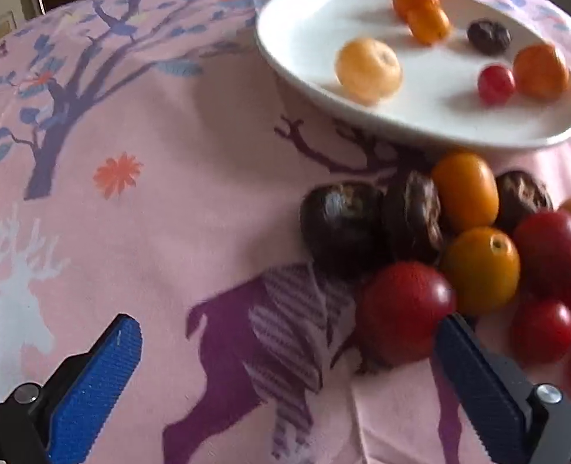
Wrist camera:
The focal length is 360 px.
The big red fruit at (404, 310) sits 0.12 m from the camera.
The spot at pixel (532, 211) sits 0.15 m from the camera.
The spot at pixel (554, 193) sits 0.18 m from the camera.
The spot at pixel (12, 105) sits 0.26 m from the camera.
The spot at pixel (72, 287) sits 0.16 m from the camera.
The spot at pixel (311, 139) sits 0.20 m from the camera.
